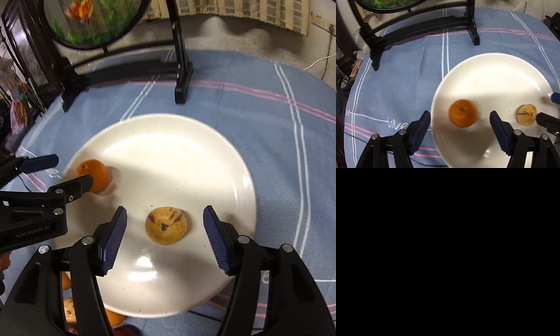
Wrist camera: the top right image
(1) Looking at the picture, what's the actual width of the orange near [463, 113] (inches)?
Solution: That'd be about 1.8in.
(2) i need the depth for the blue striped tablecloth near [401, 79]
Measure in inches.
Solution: It's 8.9in away.
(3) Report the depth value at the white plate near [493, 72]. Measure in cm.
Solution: Roughly 20.9cm.
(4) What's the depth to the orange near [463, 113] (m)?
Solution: Roughly 0.143m from the viewpoint.
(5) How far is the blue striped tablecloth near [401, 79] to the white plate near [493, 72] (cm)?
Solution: Straight line: 21.6cm.
